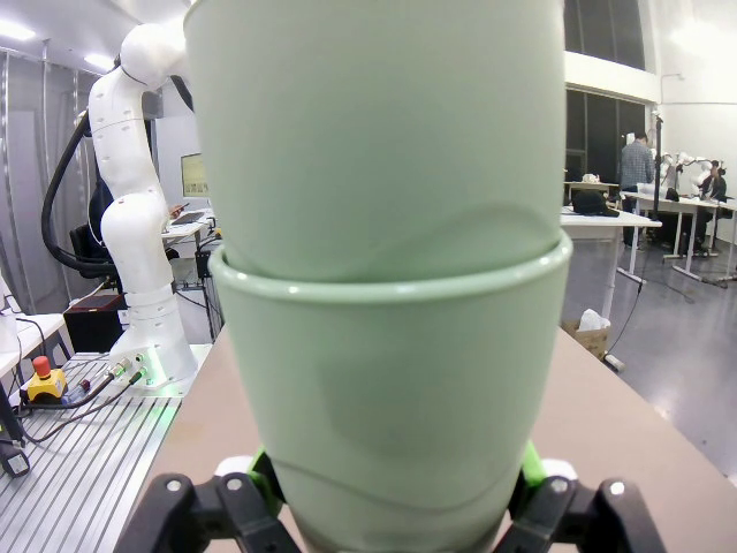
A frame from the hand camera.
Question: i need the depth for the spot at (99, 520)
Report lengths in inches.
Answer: 17.2 inches.

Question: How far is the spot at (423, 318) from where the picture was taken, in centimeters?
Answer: 6.3 centimeters.

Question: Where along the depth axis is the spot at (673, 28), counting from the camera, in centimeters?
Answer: 404.0 centimeters.

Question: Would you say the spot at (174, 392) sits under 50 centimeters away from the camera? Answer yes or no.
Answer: No.

